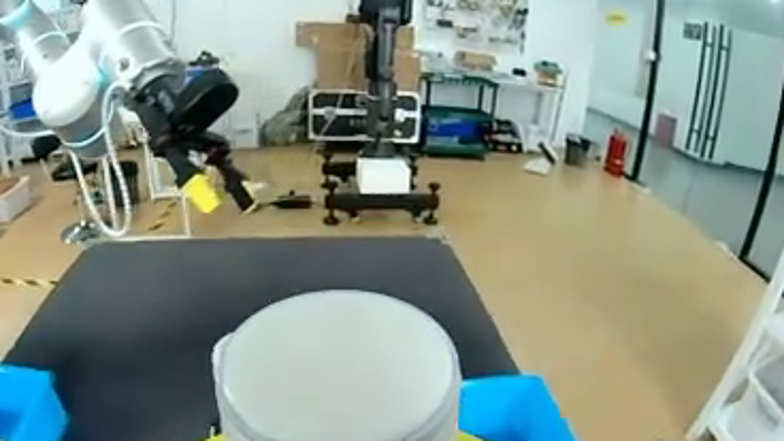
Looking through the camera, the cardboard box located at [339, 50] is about 350.8 cm away.
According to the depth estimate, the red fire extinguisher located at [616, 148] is 380.8 cm from the camera.
